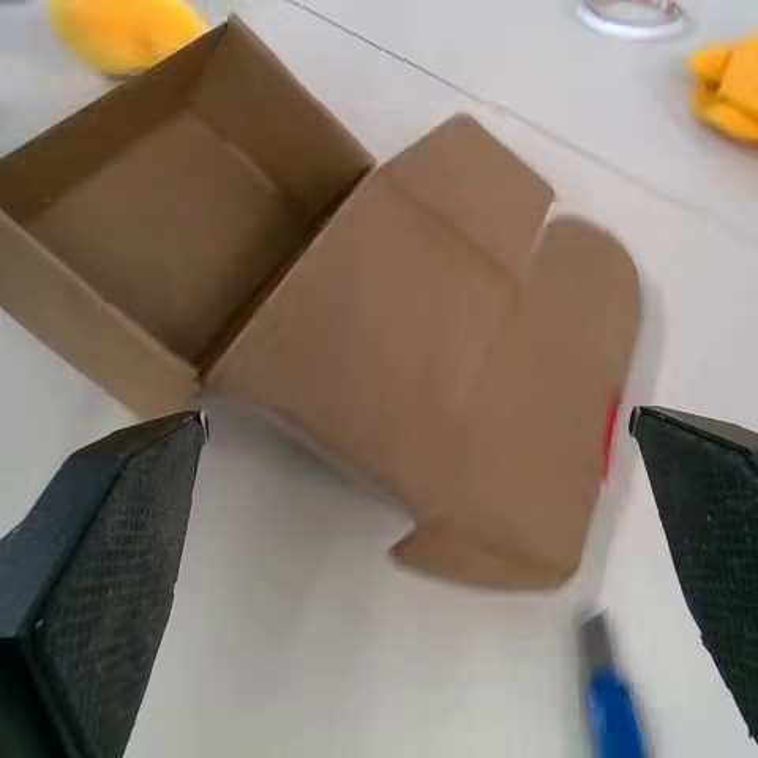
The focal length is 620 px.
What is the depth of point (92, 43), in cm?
39.3
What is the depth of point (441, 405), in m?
0.250
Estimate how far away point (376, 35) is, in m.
0.489
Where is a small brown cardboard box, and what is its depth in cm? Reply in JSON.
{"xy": [447, 338], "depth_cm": 26.9}
